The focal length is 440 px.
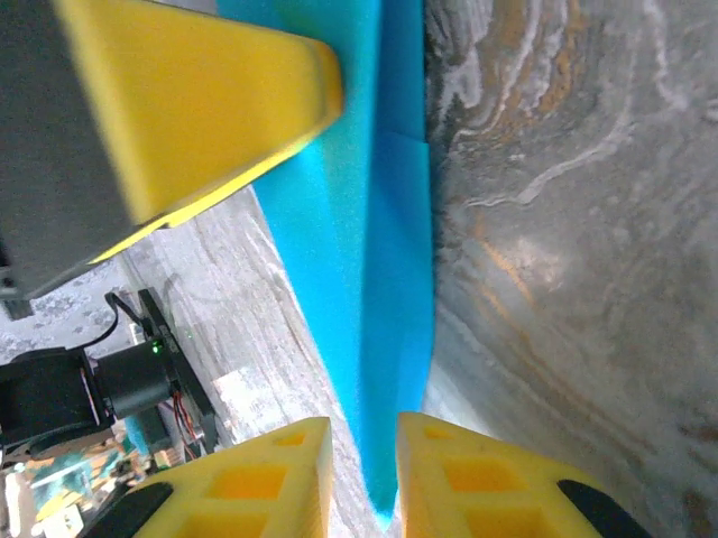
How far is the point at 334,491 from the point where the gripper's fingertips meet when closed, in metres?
0.106

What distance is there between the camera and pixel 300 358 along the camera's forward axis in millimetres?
172

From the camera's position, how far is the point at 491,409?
0.092 meters

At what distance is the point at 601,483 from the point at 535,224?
0.046 m

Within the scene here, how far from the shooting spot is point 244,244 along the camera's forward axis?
7.36 inches

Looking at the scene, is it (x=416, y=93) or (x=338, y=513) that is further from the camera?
(x=338, y=513)

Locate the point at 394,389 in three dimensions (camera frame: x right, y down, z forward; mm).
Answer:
(8, 29, 104)

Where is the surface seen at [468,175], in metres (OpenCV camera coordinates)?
(0.020, -0.017, 0.079)

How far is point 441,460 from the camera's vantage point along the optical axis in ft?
0.231

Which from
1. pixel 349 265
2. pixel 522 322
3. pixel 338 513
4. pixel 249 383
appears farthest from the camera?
pixel 249 383

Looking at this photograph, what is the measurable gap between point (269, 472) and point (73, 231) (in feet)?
0.176

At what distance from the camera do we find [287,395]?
7.69 inches

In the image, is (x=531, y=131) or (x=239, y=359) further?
(x=239, y=359)

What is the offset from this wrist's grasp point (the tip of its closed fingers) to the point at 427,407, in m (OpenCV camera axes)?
(0.016, -0.001, 0.017)

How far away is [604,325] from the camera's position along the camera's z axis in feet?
0.218

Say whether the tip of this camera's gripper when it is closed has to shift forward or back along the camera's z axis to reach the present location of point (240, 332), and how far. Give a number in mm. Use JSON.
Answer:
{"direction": "forward", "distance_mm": 136}

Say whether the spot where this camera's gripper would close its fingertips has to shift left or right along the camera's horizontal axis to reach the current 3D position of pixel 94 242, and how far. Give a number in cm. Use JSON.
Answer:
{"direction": "left", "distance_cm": 4.8}

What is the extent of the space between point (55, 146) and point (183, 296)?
27.3 cm

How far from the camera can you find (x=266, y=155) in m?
0.079

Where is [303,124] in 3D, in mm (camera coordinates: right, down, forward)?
(-11, -27, 81)

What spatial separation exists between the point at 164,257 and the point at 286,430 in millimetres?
302

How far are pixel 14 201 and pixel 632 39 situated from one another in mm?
98

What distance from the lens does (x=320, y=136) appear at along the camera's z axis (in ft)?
0.328

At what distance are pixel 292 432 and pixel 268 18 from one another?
0.091 meters

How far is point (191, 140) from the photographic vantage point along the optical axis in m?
0.072

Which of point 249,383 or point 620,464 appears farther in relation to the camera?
point 249,383

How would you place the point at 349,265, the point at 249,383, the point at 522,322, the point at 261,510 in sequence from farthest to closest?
the point at 249,383
the point at 349,265
the point at 522,322
the point at 261,510
